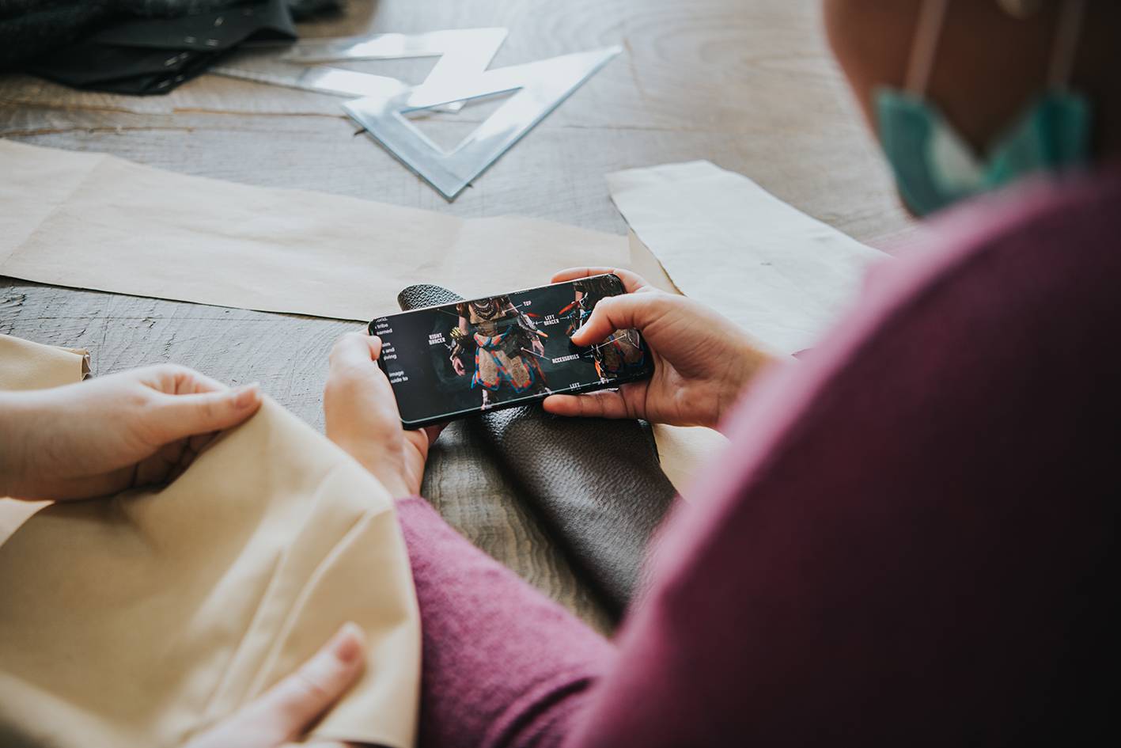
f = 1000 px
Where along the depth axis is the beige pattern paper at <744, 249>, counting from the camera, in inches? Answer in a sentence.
It's roughly 27.8 inches from the lens.
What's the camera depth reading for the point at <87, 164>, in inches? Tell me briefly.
About 28.5 inches.
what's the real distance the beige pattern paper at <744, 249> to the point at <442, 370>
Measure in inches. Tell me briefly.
Best guess: 10.2 inches.
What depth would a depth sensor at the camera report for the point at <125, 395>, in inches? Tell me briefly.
Looks like 18.3 inches.
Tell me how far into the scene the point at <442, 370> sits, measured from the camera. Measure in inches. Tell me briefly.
Depth: 22.1 inches.
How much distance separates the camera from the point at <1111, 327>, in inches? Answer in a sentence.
I'd estimate 10.8 inches.
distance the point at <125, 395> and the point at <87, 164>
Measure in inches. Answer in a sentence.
It comes to 13.2 inches.
